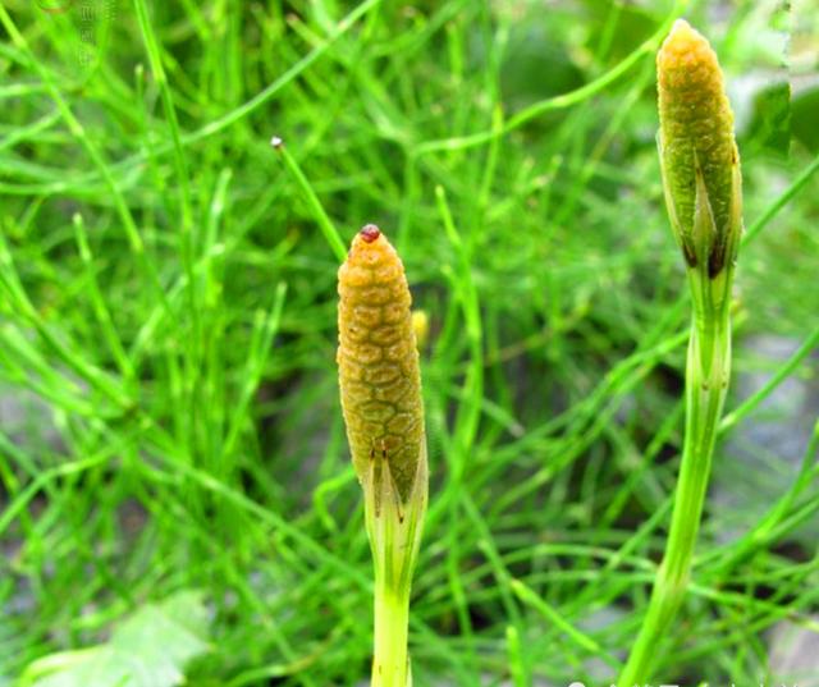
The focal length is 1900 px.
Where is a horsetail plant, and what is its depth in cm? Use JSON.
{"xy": [710, 292], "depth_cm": 18.2}
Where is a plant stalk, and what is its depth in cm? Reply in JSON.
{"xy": [690, 468], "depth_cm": 18.6}
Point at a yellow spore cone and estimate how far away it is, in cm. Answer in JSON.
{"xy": [379, 363], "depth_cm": 16.0}
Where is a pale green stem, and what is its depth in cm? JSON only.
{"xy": [394, 568], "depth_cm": 18.1}
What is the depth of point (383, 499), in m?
0.18
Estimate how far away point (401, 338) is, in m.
0.16
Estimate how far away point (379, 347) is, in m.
0.16
